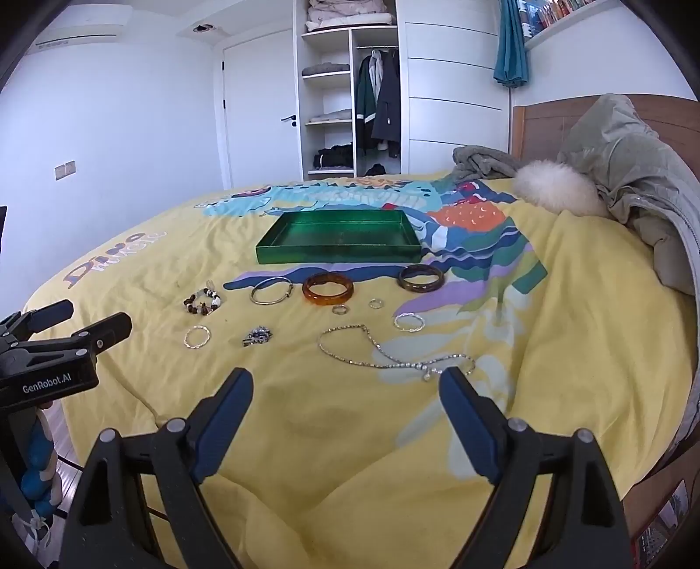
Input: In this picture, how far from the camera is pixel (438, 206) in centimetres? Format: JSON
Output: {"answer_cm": 75.5}
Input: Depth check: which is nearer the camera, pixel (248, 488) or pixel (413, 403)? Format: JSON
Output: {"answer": "pixel (248, 488)"}
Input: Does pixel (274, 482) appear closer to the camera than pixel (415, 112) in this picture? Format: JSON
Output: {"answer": true}
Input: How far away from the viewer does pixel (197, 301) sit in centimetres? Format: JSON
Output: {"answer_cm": 39.6}
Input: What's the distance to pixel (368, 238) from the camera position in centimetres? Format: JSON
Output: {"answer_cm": 56.0}
